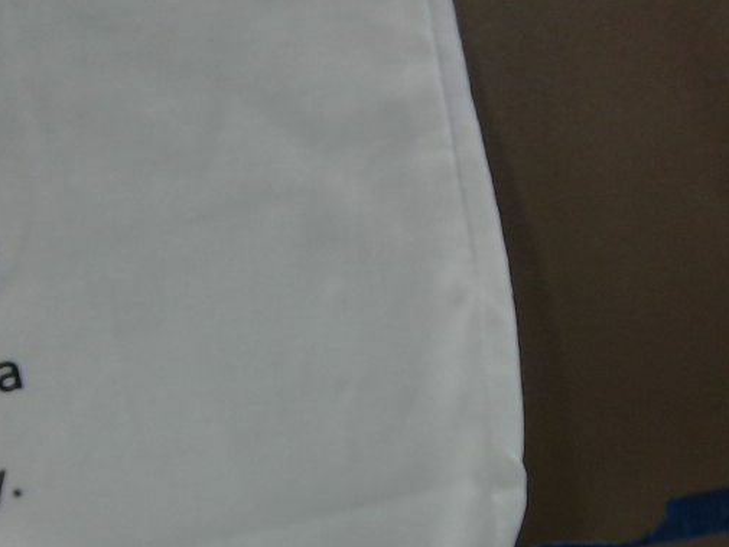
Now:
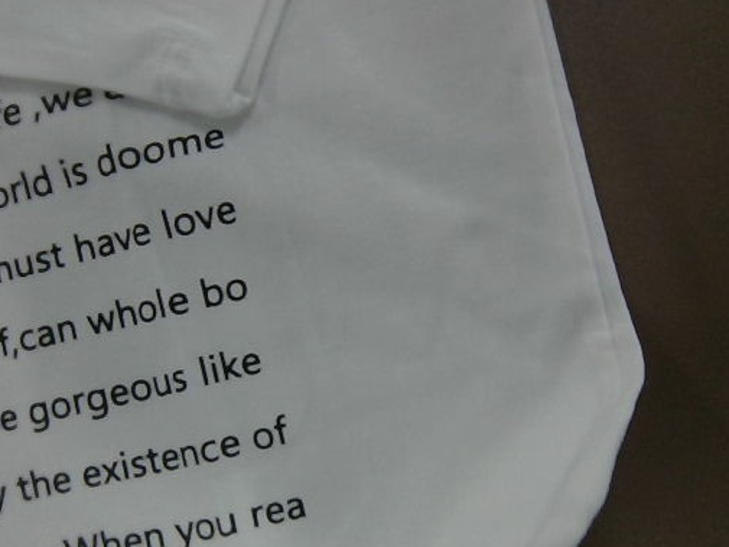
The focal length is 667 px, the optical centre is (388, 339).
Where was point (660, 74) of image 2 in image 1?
out of view
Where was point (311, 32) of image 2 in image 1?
out of view
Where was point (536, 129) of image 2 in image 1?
out of view
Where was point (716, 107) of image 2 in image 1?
out of view
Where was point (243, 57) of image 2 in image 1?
out of view
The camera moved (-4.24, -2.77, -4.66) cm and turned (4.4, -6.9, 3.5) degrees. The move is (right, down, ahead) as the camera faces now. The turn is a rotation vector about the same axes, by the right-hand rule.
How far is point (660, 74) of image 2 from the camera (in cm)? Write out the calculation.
Match in image 1: out of view, so can't triangulate
Depth: about 18.8 cm
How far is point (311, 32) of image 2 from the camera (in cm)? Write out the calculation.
Match in image 1: out of view, so can't triangulate
Depth: about 19.2 cm
